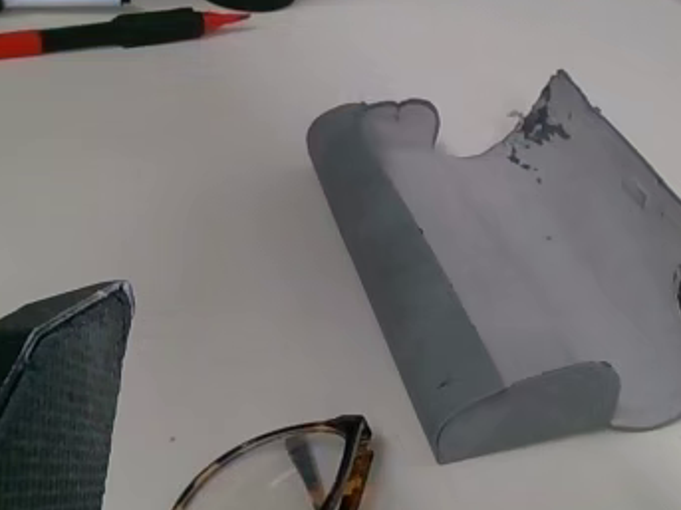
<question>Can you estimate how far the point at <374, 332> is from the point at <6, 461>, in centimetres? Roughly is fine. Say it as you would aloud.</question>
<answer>Twenty centimetres.</answer>
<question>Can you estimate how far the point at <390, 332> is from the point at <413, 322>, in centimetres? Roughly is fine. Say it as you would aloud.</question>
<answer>One centimetre.</answer>
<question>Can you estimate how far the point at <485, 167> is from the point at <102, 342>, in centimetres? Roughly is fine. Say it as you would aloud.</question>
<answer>Twenty-seven centimetres.</answer>
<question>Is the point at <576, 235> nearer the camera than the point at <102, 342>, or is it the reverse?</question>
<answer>The point at <102, 342>.</answer>
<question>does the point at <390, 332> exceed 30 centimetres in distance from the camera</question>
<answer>No.</answer>
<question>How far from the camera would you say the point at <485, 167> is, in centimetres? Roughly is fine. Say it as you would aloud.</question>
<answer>Thirty-four centimetres.</answer>
